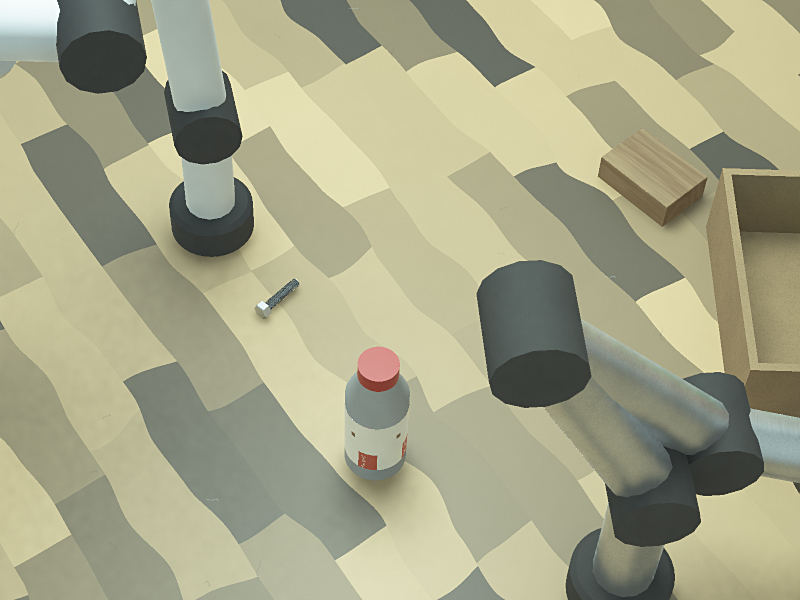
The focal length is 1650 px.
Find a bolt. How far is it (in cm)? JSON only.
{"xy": [275, 299], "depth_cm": 133.2}
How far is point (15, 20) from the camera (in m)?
1.009
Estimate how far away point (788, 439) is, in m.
1.086
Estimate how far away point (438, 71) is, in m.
1.507
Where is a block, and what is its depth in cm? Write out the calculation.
Position in the image: (652, 177)
Edge pixels: (615, 147), (689, 205)
Size in pixels = √((689 − 615)² + (205 − 147)²) = 94 px
Real size ≈ 8.1 cm
Depth = focal length × real size / size in pixels = 1650 × 8.1 / 94 = 142.2 cm
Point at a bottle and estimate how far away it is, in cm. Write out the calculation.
Position in the image: (376, 416)
Edge pixels: (345, 412), (408, 414)
Size in pixels = √((408 − 345)² + (414 − 412)²) = 63 px
Real size ≈ 4.5 cm
Depth = focal length × real size / size in pixels = 1650 × 4.5 / 63 = 117.9 cm
